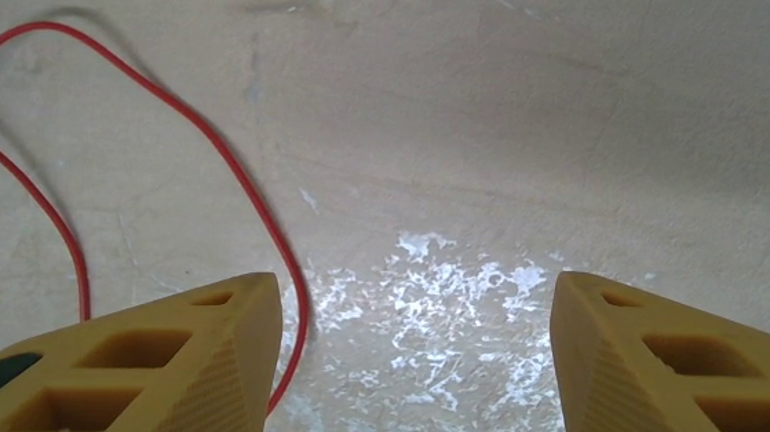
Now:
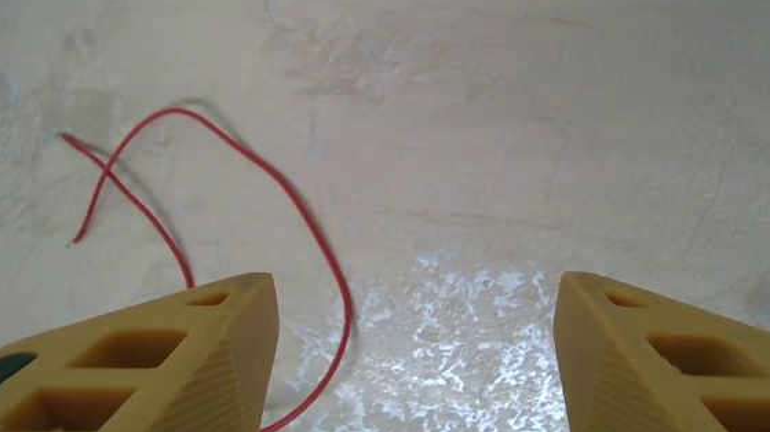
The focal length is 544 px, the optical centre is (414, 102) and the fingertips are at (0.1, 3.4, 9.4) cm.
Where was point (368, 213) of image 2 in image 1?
[333, 181]
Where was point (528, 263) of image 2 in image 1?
[553, 256]
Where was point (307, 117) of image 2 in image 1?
[247, 44]
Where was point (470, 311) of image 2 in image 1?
[470, 314]
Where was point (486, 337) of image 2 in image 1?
[491, 347]
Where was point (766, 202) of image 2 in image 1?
out of view
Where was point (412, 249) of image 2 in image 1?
[394, 231]
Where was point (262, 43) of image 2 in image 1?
out of view
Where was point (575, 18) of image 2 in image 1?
out of view
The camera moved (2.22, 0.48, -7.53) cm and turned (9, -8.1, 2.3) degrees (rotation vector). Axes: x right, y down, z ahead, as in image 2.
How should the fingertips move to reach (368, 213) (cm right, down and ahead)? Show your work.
In image 1: (333, 181)
Lens distortion: small
Without the rotation = (333, 181) rotated by (-9, 8.1, -2.3) degrees = (414, 272)
Parallax in y = 272 - 213 = 59 px
Pixels from centre = 272 - 102 = 170 px
Depth = (focal length * move down - pixels from centre * move ahead) / parallax = (544 * 0.48 - 170 * (-7.53)) / 59 = (261.12 - (-1280.1)) / 59 = 1541.22 / 59 = 26.1 cm
Right of the camera = (x - centre x) * depth / focal length = (368 - 414) * 26.1 / 544 = -2.2 cm
Down from the camera = (y - centre y) * depth / focal length = (213 - 102) * 26.1 / 544 = 5.3 cm
Offset = (right, down, depth) - fingertips = (-2.2, 5.3, 26.1) - (0.1, 3.4, 9.4) = (-2.3, 1.9, 16.7) cm
Would the fingertips close on that exact spot? no
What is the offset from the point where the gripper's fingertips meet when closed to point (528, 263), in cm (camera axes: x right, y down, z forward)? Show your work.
In image 1: (553, 256)
Lens distortion: small
Without the rotation = (553, 256) rotated by (-9, 8.1, -2.3) degrees = (659, 356)
Parallax in x = 659 - 528 = 131 px
Pixels from centre = 659 - 414 = 245 px
Depth = (focal length * move right - pixels from centre * move ahead) / parallax = (544 * 2.22 - 245 * (-7.53)) / 131 = (1207.68 - (-1844.85)) / 131 = 3052.53 / 131 = 23.3 cm
Right of the camera = (x - centre x) * depth / focal length = (528 - 414) * 23.3 / 544 = 4.9 cm
Down from the camera = (y - centre y) * depth / focal length = (263 - 102) * 23.3 / 544 = 6.9 cm
Offset = (right, down, depth) - fingertips = (4.9, 6.9, 23.3) - (0.1, 3.4, 9.4) = (4.8, 3.5, 13.9) cm
Would the fingertips close on that exact spot? no
